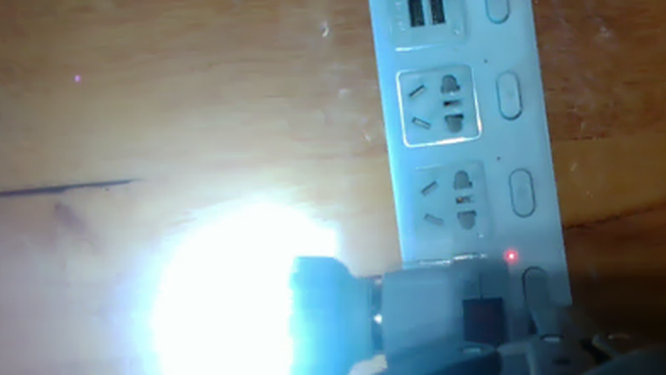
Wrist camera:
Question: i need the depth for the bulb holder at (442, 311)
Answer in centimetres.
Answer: ~26.8 centimetres.

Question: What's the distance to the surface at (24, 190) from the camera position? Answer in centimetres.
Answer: ~38.9 centimetres.

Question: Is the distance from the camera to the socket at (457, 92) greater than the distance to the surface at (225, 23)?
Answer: No.

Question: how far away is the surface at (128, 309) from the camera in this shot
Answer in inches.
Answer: ~15.0 inches.

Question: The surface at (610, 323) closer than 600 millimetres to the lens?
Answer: Yes.

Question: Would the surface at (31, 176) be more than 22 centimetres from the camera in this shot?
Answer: Yes.

